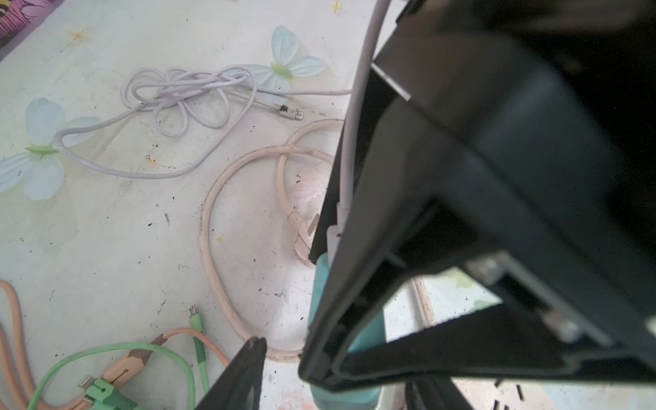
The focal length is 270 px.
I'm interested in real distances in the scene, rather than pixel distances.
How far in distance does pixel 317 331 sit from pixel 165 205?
23.0cm

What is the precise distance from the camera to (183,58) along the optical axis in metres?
0.308

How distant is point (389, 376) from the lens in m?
0.074

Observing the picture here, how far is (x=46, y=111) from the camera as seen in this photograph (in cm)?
27.8

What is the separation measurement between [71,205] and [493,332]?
32.2 centimetres

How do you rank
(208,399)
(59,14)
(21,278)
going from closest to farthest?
(208,399)
(21,278)
(59,14)

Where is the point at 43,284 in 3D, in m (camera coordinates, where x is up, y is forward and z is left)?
(-0.059, 0.218, 0.225)

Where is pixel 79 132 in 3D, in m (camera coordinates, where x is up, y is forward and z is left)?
(0.067, 0.269, 0.246)

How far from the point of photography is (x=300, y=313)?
0.212 meters

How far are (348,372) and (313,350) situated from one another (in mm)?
14

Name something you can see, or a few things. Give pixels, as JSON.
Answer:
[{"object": "white plug", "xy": [334, 235]}, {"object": "lilac cable", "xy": [352, 148]}, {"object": "charger", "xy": [347, 399]}]

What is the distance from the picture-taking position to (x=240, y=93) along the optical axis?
11.47 inches

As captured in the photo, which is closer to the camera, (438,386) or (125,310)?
(438,386)

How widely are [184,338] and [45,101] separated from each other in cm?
27.9

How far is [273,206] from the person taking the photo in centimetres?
24.5

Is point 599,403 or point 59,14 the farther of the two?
point 59,14

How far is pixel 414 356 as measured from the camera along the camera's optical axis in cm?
6.9

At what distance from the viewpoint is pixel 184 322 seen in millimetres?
210
